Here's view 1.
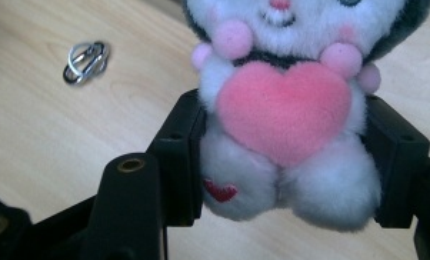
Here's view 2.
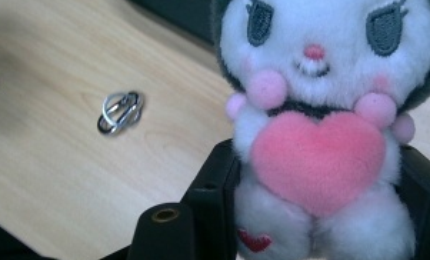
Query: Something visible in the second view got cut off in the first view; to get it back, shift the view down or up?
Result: up
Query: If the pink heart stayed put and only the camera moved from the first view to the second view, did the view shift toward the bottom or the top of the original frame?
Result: the top
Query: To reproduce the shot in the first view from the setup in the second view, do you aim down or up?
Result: down
